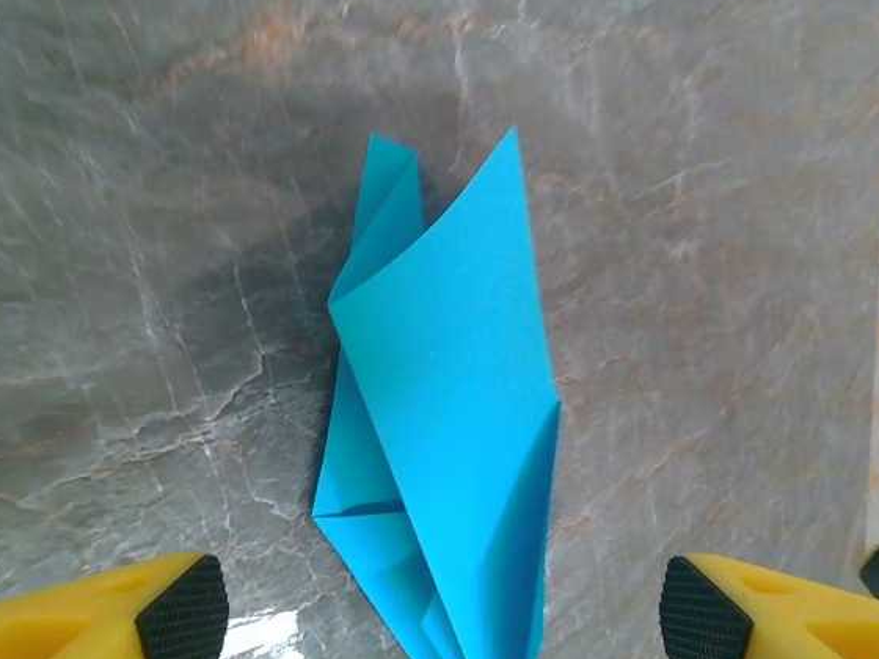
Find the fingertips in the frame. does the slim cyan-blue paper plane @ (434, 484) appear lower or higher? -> Higher.
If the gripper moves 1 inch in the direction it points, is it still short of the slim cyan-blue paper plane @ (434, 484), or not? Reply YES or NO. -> YES.
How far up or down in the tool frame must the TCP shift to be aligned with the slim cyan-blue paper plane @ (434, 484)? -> Down 0.023 m.
